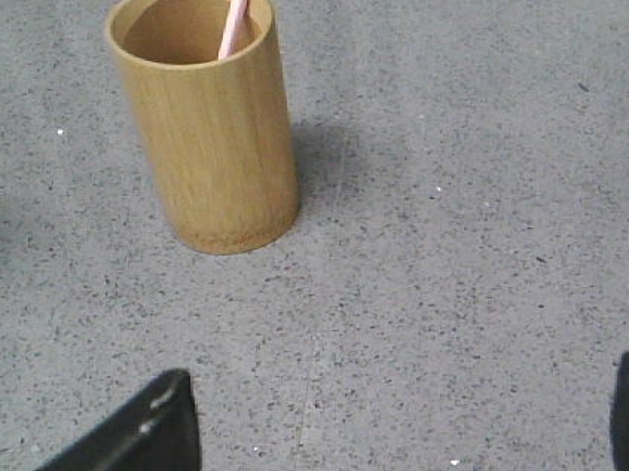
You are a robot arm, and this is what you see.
Input: So is the cup near (211, 118) left of the fingers, or right of them?
1) right
2) left
Output: 2) left
Input: how much further does the gripper need to advance to be level with the cup near (211, 118)
1) 24 cm
2) 12 cm
Output: 1) 24 cm
